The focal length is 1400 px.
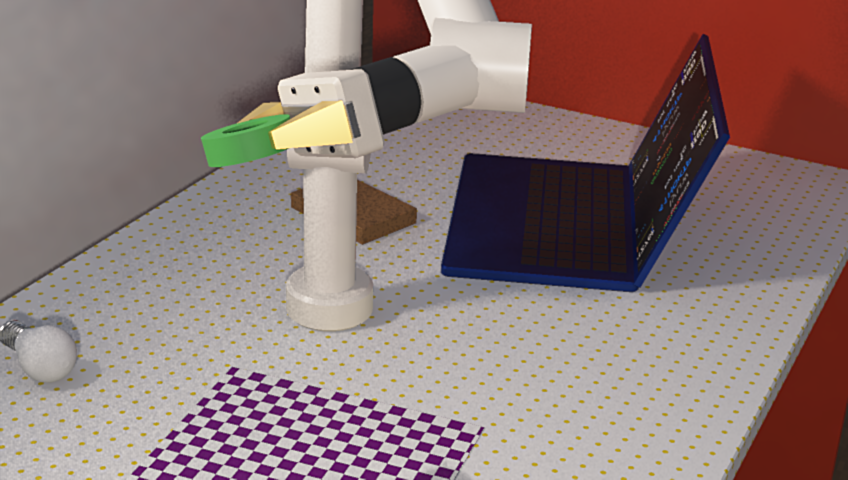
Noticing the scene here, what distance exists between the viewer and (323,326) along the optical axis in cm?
136.2

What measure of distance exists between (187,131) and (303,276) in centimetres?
45.5

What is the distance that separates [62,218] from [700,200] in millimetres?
743

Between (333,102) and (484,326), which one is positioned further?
(484,326)

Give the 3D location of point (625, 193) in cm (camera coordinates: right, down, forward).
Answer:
(23.7, -5.5, 165.0)

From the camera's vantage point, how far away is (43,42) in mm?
1490

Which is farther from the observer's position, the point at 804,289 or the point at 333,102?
the point at 804,289

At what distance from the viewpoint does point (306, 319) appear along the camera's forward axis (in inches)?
53.72

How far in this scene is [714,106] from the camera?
4.743 feet

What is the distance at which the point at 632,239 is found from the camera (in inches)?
60.74

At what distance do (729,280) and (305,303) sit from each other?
46.0 cm

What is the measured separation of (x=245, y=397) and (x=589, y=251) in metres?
0.442

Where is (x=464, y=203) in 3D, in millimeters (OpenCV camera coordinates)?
(47, -42, 1610)

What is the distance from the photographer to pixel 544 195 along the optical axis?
1.637 meters

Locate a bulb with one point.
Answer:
(40, 349)

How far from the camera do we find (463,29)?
101.7 centimetres

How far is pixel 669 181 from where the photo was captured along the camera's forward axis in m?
1.492
